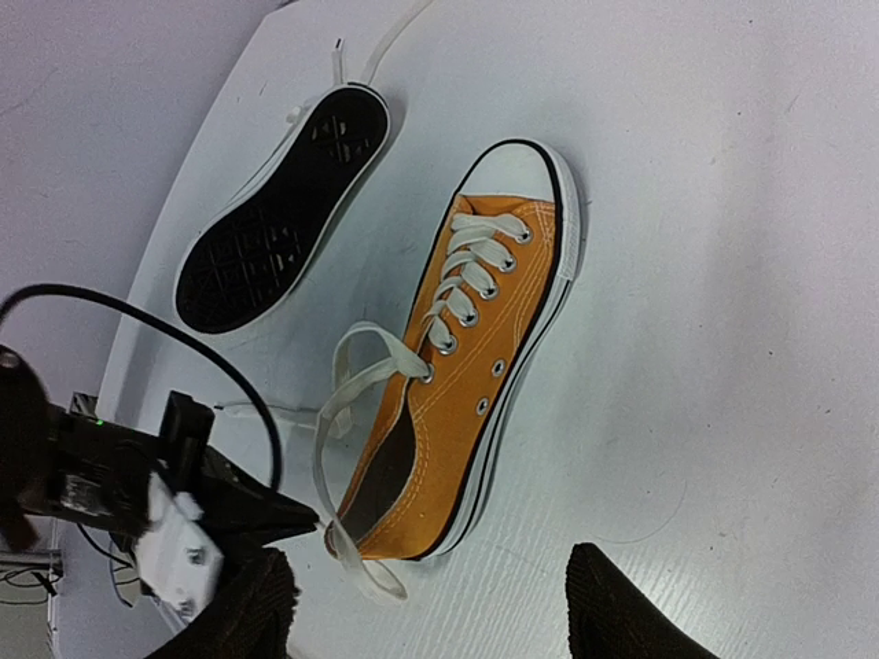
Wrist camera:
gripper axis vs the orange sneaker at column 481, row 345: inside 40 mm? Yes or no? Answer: yes
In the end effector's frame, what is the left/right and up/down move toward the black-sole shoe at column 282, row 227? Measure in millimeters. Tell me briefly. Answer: You'd go 116 mm to the left and 3 mm up.
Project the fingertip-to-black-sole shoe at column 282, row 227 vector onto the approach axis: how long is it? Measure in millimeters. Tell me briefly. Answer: Approximately 288 mm.
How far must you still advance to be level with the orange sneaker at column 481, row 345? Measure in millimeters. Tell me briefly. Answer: 131 mm more.
